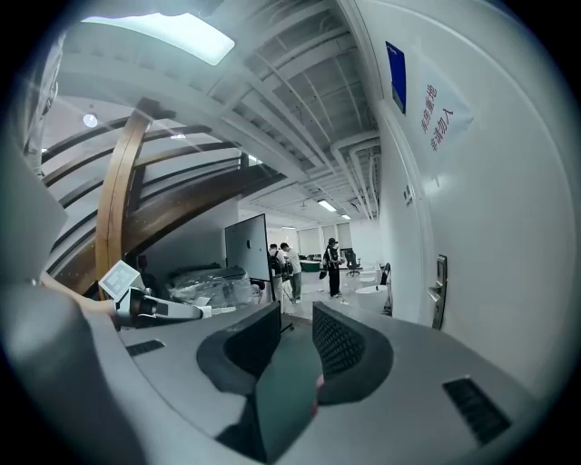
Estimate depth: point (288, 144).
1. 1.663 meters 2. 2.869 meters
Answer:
1. 1.663 meters
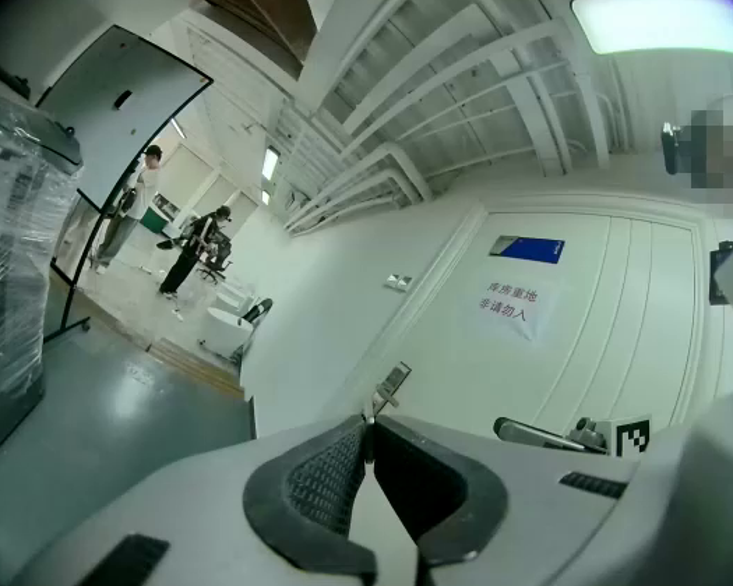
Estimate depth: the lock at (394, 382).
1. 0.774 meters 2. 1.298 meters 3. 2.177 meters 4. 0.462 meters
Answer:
1. 0.774 meters
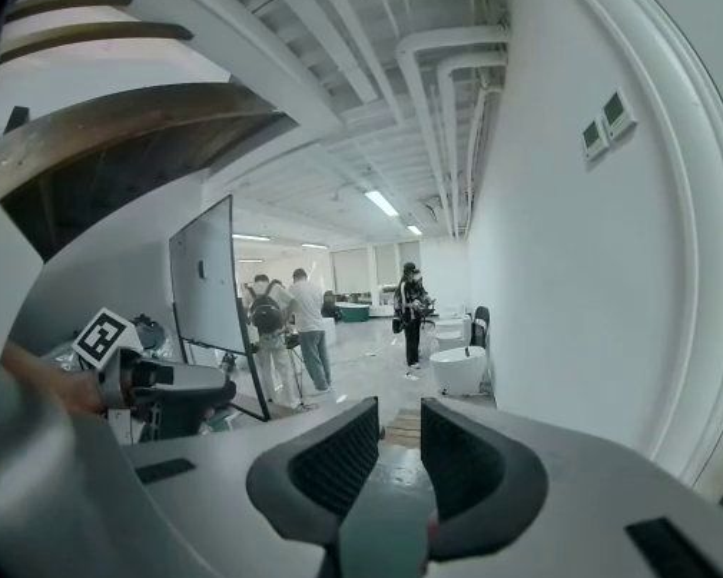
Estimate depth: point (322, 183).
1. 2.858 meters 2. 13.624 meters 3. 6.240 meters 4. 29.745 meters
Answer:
1. 2.858 meters
